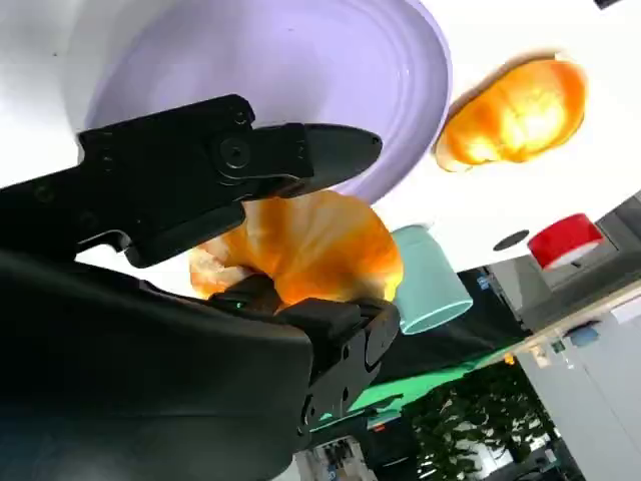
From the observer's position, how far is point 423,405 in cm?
368.4

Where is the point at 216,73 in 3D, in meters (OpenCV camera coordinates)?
(-0.050, -0.082, 0.187)

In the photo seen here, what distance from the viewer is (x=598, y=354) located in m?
1.95

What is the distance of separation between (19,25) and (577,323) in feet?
6.82

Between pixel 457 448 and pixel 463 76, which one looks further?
pixel 457 448

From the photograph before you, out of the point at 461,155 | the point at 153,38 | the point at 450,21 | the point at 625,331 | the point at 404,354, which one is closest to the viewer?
the point at 153,38

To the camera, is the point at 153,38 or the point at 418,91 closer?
the point at 153,38

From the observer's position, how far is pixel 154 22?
159 millimetres

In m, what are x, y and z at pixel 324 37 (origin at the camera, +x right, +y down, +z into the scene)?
(0.002, -0.098, 0.185)

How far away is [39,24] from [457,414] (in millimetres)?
4075

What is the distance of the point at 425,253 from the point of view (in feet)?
1.33

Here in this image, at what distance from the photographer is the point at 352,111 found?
23.7 cm

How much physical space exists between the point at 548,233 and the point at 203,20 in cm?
58.8

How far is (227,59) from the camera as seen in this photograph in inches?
7.17

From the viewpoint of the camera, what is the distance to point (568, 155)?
407 mm

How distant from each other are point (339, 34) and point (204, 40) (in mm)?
62

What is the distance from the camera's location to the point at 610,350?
1891 millimetres

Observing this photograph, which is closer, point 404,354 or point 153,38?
point 153,38

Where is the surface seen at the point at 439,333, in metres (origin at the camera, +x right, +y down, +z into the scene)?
(0.282, 0.212, 0.933)

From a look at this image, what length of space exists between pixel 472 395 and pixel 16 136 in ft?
13.31

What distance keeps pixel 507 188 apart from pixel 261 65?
0.33 meters

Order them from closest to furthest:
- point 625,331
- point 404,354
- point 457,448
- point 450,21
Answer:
point 450,21, point 404,354, point 625,331, point 457,448

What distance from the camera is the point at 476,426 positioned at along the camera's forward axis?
11.731 ft
